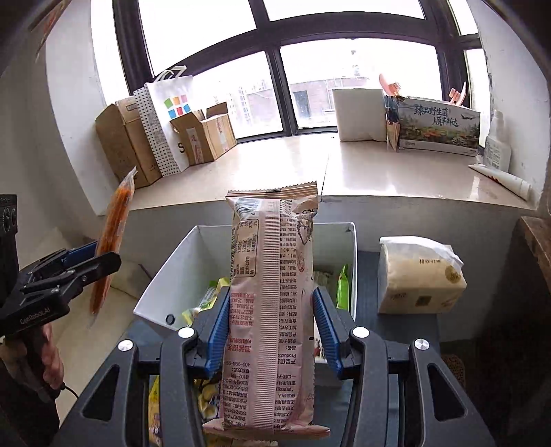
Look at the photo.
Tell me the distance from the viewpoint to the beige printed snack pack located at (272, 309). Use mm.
In this image, the depth of the beige printed snack pack located at (272, 309) is roughly 100 millimeters.
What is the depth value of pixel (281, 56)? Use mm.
From the viewpoint of this photo, pixel (281, 56) is 617 millimeters away.
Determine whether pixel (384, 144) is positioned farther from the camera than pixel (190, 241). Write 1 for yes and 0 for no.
1
